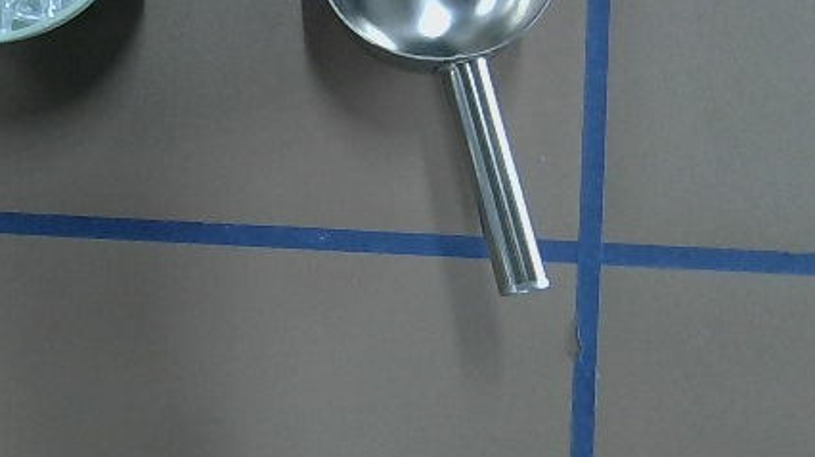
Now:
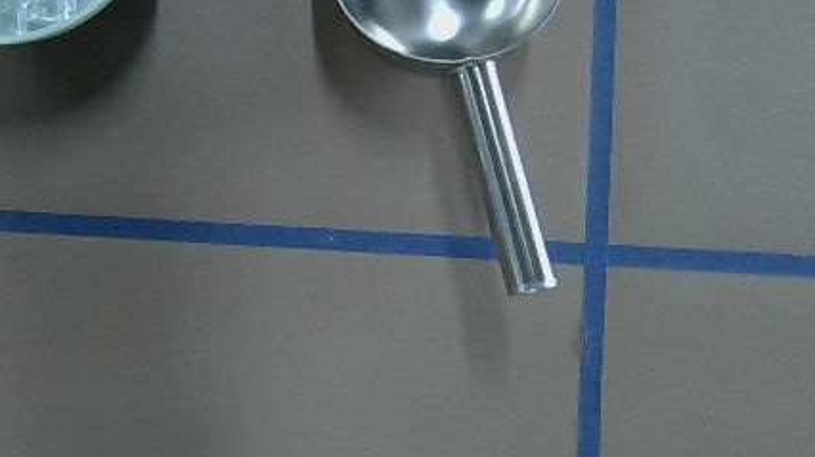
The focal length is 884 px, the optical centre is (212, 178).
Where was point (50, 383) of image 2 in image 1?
[38, 386]
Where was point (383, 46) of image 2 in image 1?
[372, 43]
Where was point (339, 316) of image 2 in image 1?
[330, 316]
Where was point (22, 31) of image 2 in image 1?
[6, 30]
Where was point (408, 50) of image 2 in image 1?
[398, 47]
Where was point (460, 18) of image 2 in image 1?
[450, 14]
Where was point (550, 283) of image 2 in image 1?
[542, 284]
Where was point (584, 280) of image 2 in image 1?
[577, 279]
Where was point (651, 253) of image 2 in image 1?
[645, 251]
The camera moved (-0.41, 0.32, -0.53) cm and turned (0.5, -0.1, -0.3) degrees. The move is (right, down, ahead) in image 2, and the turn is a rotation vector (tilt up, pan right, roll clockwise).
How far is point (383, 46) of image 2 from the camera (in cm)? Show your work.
In image 1: (372, 43)
Lens distortion: small
Without the rotation = (372, 43) rotated by (-0.5, 0.1, 0.3) degrees = (374, 52)
Disparity in x = 374 - 383 = -9 px, too small to triangulate
Depth ~ 36.6 cm
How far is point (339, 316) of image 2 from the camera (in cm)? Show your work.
In image 1: (330, 316)
Lens distortion: small
Without the rotation = (330, 316) rotated by (-0.5, 0.1, 0.3) degrees = (331, 325)
Disparity in y = 325 - 316 = 9 px, too small to triangulate
Depth ~ 39.9 cm
